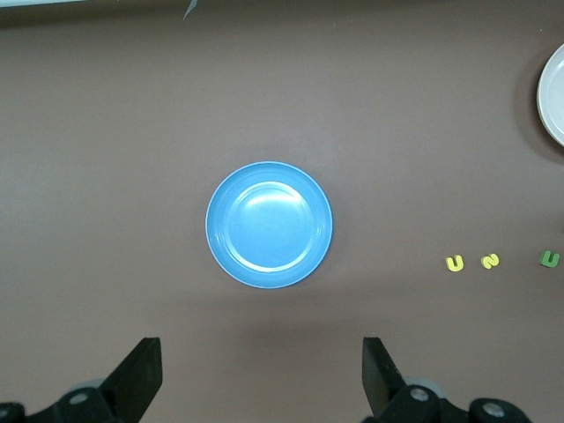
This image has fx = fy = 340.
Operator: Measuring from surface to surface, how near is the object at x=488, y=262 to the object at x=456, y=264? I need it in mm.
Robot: 30
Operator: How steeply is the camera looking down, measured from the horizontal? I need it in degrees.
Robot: 87
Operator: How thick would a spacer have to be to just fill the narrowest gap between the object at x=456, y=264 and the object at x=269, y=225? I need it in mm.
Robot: 190
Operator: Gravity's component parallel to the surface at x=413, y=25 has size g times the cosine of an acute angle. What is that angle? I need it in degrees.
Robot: 90
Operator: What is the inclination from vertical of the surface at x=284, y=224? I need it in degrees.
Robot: 89
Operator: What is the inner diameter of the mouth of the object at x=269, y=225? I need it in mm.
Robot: 185
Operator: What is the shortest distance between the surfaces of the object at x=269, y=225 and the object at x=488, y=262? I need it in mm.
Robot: 244
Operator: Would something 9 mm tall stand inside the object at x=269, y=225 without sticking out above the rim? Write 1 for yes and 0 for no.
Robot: 1
